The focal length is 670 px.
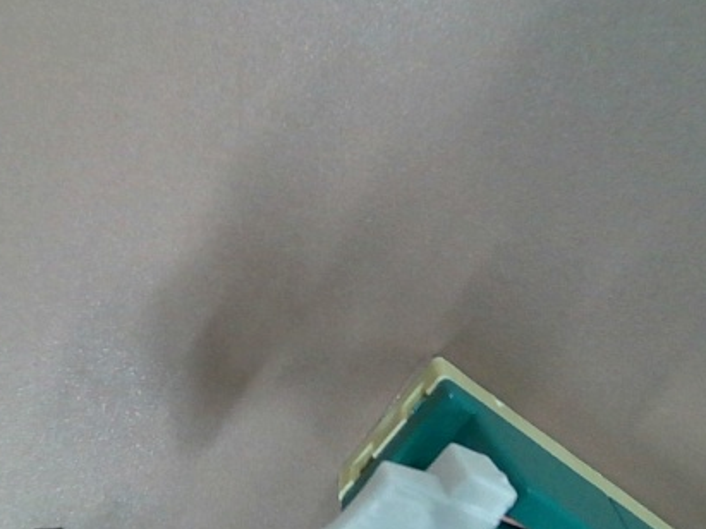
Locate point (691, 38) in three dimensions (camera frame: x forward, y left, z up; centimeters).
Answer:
(16.5, -8.0, 5.4)

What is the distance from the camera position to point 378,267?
175mm

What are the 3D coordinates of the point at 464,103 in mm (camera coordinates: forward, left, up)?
(168, -27, 39)

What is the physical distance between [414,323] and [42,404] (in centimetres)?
10.8

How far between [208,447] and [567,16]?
146 mm

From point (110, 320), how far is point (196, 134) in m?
0.056

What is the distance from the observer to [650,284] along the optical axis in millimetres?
176

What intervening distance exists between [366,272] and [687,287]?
8.3 centimetres

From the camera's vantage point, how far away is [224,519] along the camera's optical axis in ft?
0.619

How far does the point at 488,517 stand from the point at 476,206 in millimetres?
77

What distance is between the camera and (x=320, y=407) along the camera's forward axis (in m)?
0.182

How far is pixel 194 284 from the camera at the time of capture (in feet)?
0.577

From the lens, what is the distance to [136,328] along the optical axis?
17.8 cm

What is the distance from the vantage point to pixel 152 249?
174 millimetres

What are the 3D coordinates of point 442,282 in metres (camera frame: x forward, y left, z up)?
(0.176, -0.023, -0.005)

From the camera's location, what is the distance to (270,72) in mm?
166

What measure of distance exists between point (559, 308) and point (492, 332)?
0.018 metres

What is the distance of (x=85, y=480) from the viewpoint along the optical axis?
18.7 cm
